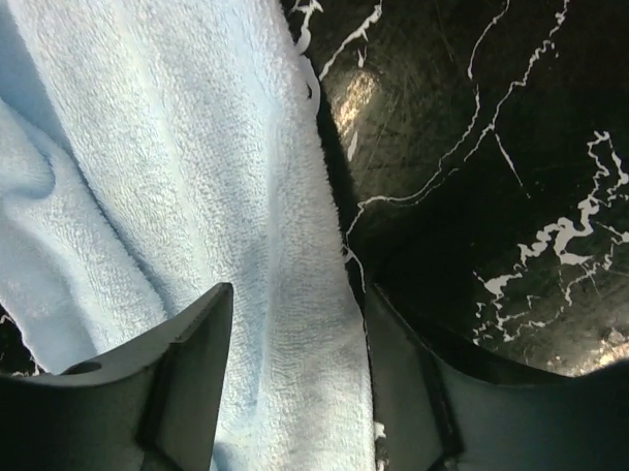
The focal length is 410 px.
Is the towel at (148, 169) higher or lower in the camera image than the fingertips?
higher
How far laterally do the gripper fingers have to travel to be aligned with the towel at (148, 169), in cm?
left by 6.2 centimeters
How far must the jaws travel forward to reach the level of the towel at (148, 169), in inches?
1.9 inches
